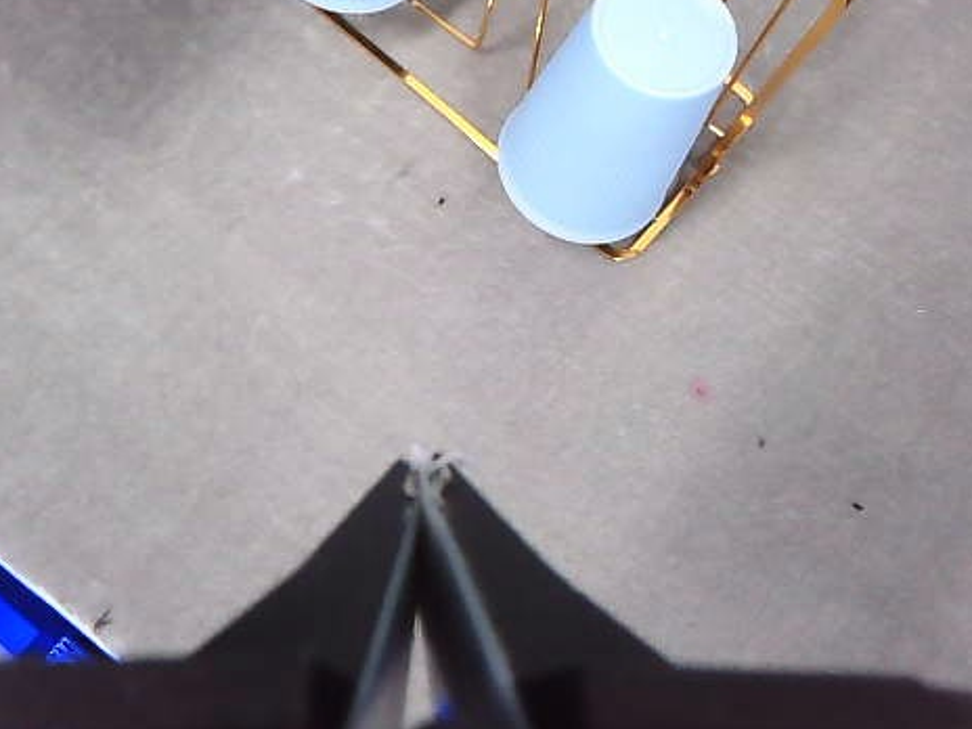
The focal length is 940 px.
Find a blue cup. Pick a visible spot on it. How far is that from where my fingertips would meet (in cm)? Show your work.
Where the fingertips would meet: at (439, 525), depth ≈ 12.3 cm
Blue cup: at (598, 139), depth ≈ 37.4 cm
Forward = object depth − fingertip depth = 37.4 − 12.3 = 25.1 cm
Right of the fingertips ≈ 6.5 cm
Down from the fingertips ≈ -9.3 cm
Straight-line distance = √(forward² + right² + down²) = √(25.1² + 6.5² + (-9.3)²) = 27.5 cm
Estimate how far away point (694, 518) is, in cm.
44.2
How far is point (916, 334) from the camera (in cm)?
48.3
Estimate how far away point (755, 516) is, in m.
0.445
